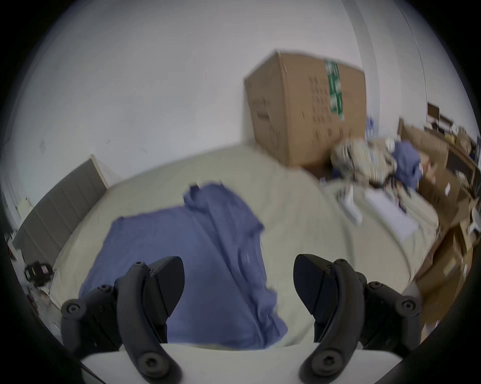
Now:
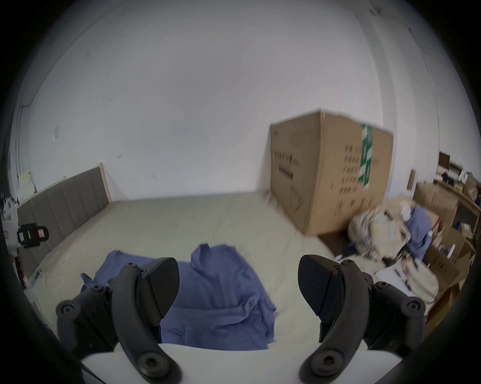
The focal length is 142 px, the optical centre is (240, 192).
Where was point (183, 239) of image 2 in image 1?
[178, 190]
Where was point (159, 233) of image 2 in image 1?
[156, 192]
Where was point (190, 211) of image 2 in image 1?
[181, 169]
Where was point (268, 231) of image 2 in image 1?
[253, 169]
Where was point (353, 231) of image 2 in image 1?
[335, 158]
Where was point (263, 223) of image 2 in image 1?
[248, 163]
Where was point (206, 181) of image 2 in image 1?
[192, 142]
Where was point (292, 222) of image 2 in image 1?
[276, 159]
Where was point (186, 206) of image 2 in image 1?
[177, 167]
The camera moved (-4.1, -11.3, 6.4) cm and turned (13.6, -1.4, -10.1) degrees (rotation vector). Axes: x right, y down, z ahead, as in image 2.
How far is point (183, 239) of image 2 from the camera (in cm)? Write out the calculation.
Same point in image 1: (178, 190)
Lens distortion: too large to triangulate
Estimated depth ~ 56.0 cm
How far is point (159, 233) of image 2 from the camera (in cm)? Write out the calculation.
Same point in image 1: (156, 192)
Lens distortion: too large to triangulate
Estimated depth ~ 59.2 cm
